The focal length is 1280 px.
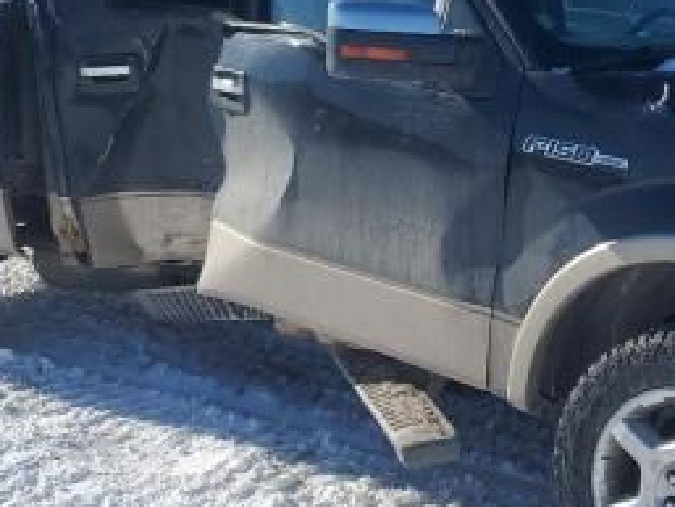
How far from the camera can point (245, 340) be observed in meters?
5.72

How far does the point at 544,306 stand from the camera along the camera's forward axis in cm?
331

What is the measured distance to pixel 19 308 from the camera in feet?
20.6

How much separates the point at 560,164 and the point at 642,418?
0.69 metres

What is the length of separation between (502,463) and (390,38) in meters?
1.68

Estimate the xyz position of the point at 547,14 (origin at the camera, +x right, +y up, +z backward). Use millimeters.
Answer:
(591, 675, -3550)

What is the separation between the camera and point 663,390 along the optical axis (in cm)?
310

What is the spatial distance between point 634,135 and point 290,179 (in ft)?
4.09

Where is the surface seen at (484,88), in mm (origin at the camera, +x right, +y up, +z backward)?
(401, 452, -3454)

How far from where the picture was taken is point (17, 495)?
13.6 feet

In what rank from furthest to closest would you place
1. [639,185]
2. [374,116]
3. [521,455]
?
1. [521,455]
2. [374,116]
3. [639,185]

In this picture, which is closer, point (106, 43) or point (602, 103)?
point (602, 103)

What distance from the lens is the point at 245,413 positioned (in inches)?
190

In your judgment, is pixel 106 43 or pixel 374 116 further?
pixel 106 43

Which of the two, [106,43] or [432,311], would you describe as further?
[106,43]

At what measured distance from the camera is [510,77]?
3.41 meters

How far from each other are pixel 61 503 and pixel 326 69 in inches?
62.1

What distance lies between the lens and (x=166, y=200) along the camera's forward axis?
4748 millimetres

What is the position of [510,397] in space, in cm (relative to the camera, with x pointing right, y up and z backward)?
(48, -40, -348)

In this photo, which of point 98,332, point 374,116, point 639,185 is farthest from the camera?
point 98,332

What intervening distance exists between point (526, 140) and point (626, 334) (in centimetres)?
63

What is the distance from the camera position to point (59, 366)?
5.43 metres

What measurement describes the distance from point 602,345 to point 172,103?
191 cm
